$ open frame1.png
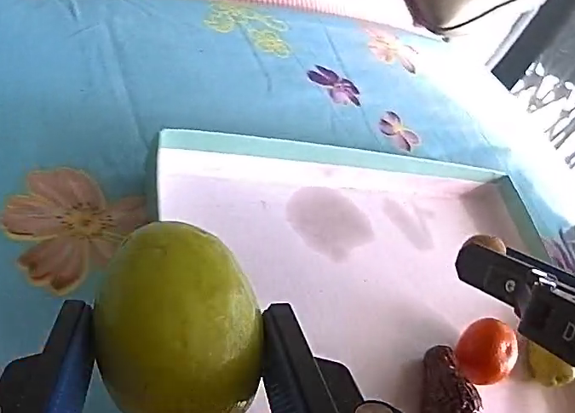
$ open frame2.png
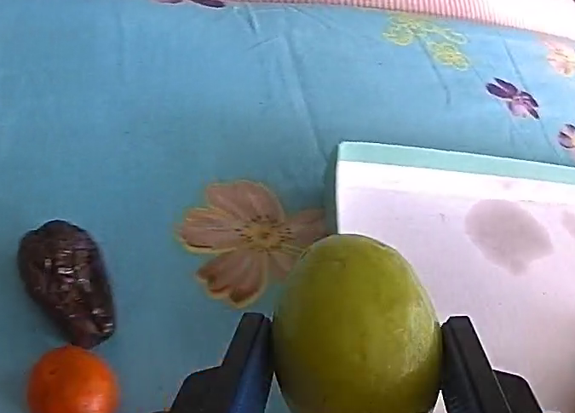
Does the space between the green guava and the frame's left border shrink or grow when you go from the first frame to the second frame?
grow
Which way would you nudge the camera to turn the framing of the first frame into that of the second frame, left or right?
left
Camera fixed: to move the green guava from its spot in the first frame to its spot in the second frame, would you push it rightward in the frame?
yes
